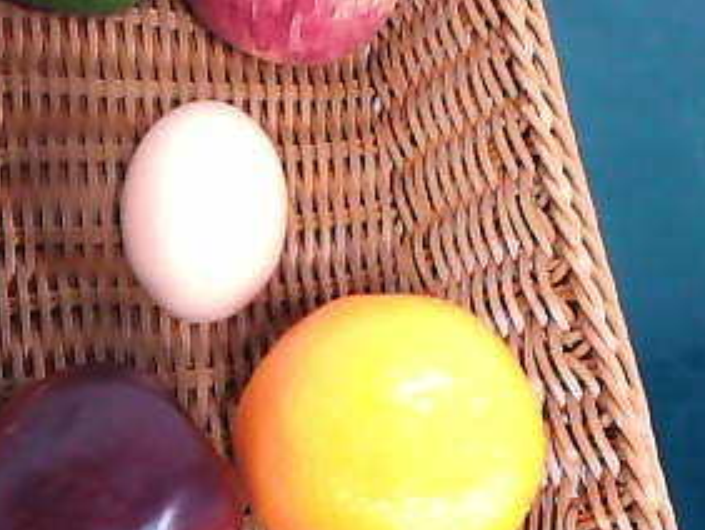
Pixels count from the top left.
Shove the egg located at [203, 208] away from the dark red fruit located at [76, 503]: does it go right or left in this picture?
right

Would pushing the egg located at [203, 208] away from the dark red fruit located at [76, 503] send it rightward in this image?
yes

